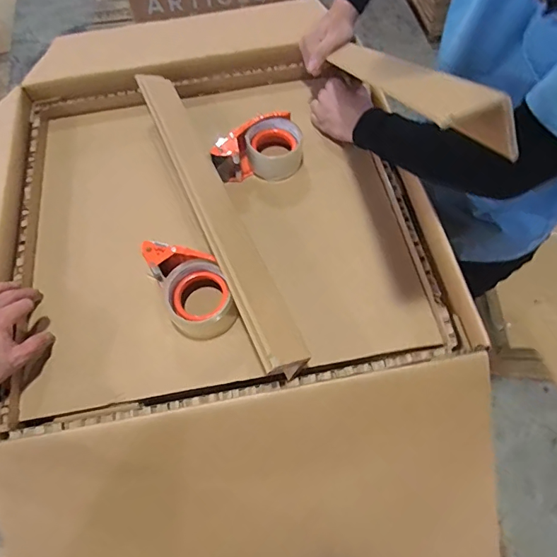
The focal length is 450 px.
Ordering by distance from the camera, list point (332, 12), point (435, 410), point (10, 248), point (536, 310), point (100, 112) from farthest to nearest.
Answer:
point (536, 310) → point (100, 112) → point (332, 12) → point (10, 248) → point (435, 410)

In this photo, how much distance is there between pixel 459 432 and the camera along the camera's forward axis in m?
0.519

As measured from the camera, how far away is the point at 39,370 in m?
0.572

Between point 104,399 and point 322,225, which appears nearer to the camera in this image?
point 104,399

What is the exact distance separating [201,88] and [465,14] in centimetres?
43.0

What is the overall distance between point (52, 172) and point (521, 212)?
0.732 m

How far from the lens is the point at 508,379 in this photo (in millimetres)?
2019

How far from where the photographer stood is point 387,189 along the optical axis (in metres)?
0.658

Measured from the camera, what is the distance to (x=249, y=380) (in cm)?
54.2

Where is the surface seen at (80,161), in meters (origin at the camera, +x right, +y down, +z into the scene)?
(-0.330, -0.195, 0.743)

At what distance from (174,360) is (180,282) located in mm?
101

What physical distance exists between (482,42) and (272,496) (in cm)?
62.1

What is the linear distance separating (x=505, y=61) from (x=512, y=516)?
1.863 metres

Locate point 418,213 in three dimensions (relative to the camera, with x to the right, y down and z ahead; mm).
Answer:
(197, -91, 629)

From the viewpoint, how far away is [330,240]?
0.653 meters

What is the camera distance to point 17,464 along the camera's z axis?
484 mm

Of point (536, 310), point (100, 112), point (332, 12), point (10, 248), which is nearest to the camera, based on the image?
point (10, 248)

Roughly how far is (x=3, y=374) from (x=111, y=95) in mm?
495

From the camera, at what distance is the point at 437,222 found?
608mm

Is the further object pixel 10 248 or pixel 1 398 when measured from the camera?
pixel 10 248

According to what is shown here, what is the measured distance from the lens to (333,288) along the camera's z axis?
624mm

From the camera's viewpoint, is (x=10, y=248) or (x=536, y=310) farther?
(x=536, y=310)

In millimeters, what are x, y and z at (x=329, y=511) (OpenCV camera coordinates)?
(61, 279, 534)
